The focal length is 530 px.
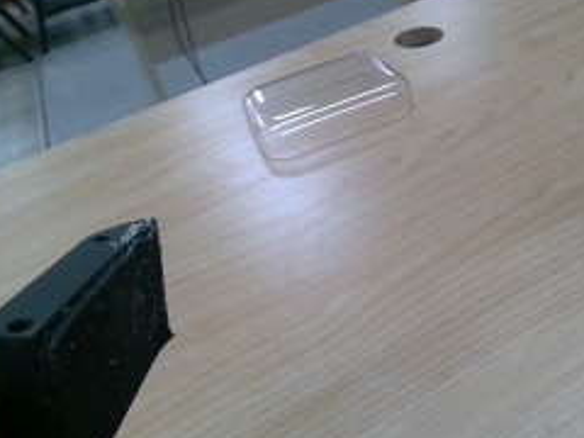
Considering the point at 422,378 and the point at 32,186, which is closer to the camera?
the point at 422,378

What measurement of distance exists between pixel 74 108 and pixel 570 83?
2.35 meters

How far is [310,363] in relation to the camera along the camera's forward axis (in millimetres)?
268

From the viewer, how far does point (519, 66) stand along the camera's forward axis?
1.426 ft

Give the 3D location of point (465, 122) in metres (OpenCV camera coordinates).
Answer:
(0.132, -0.073, 0.394)

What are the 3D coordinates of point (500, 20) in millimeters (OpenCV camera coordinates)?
(205, -195, 511)

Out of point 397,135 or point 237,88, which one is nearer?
point 397,135

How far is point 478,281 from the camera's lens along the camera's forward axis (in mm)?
278

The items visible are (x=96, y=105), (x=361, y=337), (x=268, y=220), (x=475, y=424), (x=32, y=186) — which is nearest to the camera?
(x=475, y=424)

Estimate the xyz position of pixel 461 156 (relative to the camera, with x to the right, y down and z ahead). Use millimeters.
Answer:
(119, -43, 364)

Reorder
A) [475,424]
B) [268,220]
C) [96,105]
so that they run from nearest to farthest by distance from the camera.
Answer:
[475,424] < [268,220] < [96,105]

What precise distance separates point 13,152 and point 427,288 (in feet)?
7.50

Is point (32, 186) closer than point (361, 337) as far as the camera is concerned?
No

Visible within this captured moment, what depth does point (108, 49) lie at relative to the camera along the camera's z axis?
114.40 inches

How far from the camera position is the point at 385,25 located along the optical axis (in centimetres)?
56.9

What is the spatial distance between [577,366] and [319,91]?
11.85 inches

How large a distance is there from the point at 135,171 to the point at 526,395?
1.181 ft

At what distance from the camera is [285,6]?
153.8 centimetres

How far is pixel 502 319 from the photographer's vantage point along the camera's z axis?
25.6 cm

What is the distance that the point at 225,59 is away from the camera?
1.61m

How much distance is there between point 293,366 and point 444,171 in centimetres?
17.4

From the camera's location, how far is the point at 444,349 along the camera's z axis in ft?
0.83

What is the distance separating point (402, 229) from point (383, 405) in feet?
0.39
